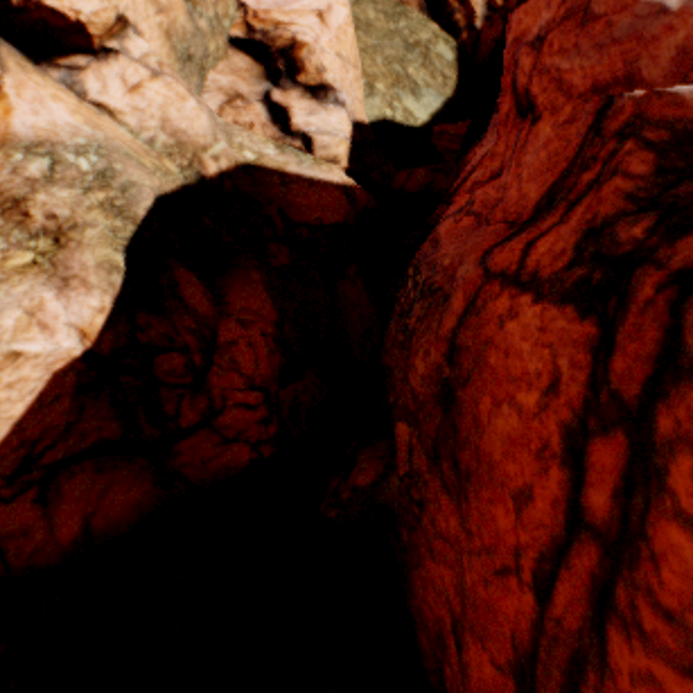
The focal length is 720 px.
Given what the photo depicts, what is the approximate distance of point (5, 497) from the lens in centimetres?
1135

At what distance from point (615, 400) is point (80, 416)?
8.27 meters

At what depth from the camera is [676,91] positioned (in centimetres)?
714

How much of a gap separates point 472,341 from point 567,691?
3968mm

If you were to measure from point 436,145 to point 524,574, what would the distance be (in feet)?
49.1

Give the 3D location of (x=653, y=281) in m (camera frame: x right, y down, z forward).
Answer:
(2.60, -0.56, 5.81)

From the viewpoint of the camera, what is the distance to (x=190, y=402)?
12.5 meters

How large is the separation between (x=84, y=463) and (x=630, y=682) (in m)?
8.61

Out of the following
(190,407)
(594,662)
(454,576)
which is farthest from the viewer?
(190,407)

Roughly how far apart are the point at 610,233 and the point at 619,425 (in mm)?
1872

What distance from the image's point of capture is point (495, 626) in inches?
332

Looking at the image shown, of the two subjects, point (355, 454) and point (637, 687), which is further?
point (355, 454)

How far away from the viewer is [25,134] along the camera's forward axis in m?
12.2

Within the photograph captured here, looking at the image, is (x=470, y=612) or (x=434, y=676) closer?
(x=470, y=612)

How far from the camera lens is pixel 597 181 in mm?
7645

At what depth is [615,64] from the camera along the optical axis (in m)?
8.87

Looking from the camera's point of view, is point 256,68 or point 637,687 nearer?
point 637,687

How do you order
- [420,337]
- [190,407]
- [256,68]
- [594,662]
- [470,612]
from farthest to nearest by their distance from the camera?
[256,68]
[190,407]
[420,337]
[470,612]
[594,662]

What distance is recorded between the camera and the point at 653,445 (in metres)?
5.63

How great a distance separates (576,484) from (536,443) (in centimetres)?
77

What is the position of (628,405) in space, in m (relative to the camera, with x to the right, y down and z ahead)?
(2.46, 0.49, 6.14)

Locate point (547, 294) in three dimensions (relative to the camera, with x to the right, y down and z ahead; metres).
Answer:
(2.24, -0.59, 7.74)

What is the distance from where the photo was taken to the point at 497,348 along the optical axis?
8547mm
